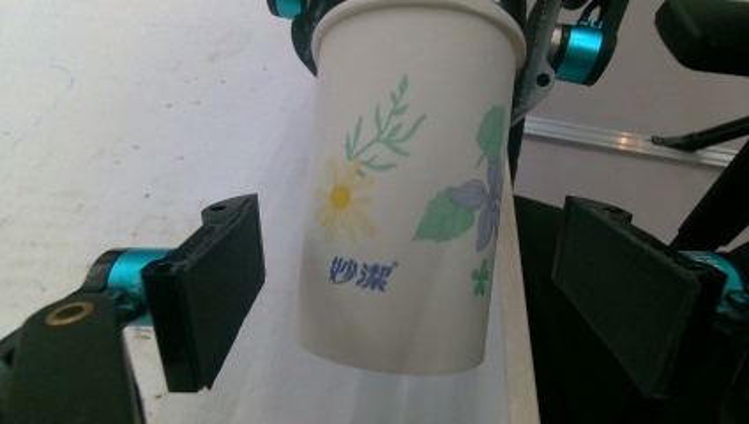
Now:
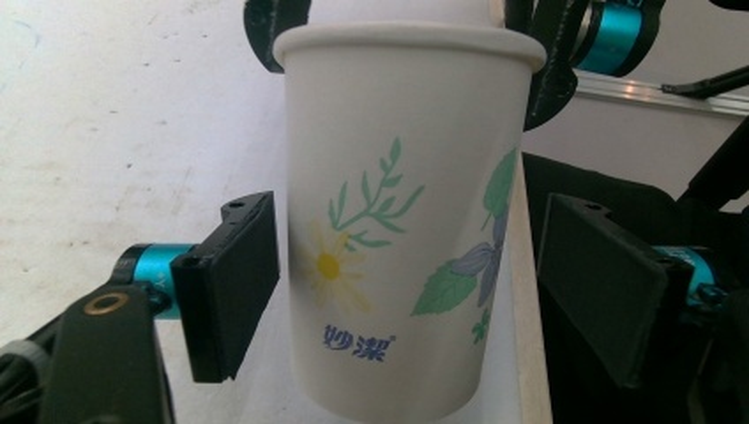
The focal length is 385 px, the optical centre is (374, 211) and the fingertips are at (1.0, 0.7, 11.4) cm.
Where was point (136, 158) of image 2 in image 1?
[154, 189]
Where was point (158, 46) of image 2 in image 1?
[180, 90]
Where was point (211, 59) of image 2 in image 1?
[227, 102]
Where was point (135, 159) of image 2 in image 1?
[152, 190]
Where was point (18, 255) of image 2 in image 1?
[38, 275]
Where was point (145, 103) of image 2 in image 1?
[165, 140]
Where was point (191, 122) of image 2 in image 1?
[207, 158]
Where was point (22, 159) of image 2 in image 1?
[48, 188]
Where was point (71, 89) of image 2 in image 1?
[99, 125]
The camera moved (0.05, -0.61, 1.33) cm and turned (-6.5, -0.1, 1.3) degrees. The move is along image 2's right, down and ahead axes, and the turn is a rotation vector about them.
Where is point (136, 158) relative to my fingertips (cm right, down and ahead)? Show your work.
In image 1: (154, 189)
Lens distortion: small
Without the rotation = (154, 189) rotated by (6.5, 0.1, -1.3) degrees = (151, 150)
Shift in x = 151 − 136 = 15 px
Pixels from centre = 151 − 374 = -223 px
Depth = (focal length × move right − pixels from centre × move ahead) / shift = (385 × 0.05 − (-223) × 1.33) / 15 = (19.25 − (-296.59)) / 15 = 315.84 / 15 = 21.1 cm
Right of the camera ≈ -13.2 cm
Down from the camera ≈ -3.0 cm
Offset = (right, down, depth) − fingertips = (-13.2, -3.0, 21.1) − (1.0, 0.7, 11.4) = (-14.2, -3.7, 9.7) cm
Between the fingers? no
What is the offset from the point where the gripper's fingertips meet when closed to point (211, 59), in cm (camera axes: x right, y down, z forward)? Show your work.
In image 1: (227, 102)
Lens distortion: small
Without the rotation = (227, 102) rotated by (6.5, 0.1, -1.3) degrees = (219, 57)
Shift in x = 219 − 211 = 8 px, too small to triangulate
Estimated depth ≈ 24.8 cm
Right of the camera = (x − centre x) × depth / focal length = (211 − 374) × 24.8 / 385 = -10.5 cm
Down from the camera = (y − centre y) × depth / focal length = (59 − 211) × 24.8 / 385 = -9.8 cm
Offset = (right, down, depth) − fingertips = (-10.5, -9.8, 24.8) − (1.0, 0.7, 11.4) = (-11.5, -10.5, 13.4) cm
Between the fingers? no
